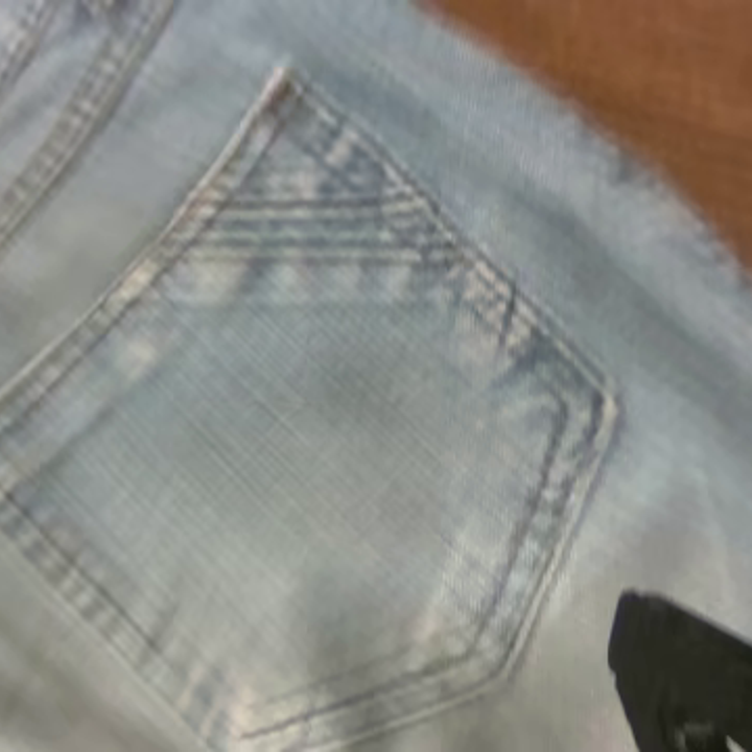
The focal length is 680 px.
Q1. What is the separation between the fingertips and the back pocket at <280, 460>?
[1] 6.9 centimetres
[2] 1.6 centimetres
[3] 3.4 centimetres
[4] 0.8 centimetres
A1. 1

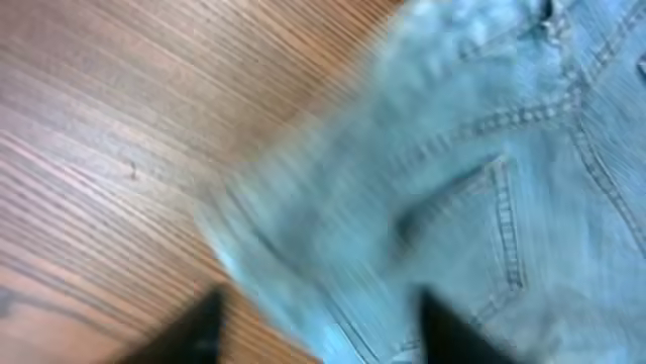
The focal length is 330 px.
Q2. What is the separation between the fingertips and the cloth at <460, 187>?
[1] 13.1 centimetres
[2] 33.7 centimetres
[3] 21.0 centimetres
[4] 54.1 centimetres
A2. 1

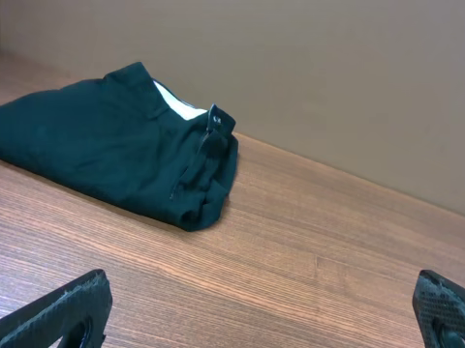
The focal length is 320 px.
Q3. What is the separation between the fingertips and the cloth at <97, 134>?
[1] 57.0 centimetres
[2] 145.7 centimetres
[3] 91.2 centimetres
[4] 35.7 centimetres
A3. 4

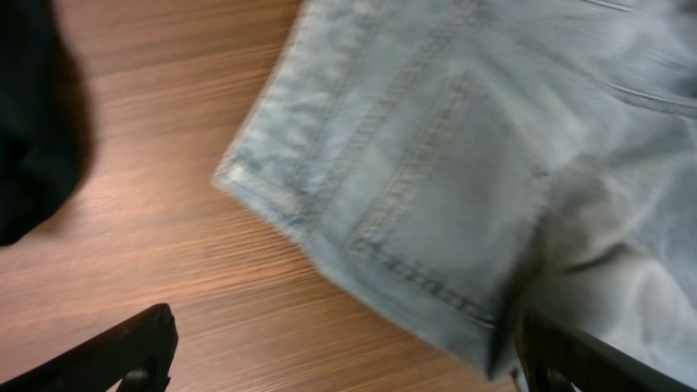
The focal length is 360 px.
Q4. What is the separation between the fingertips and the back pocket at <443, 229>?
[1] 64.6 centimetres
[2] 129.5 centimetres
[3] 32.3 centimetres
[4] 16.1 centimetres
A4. 4

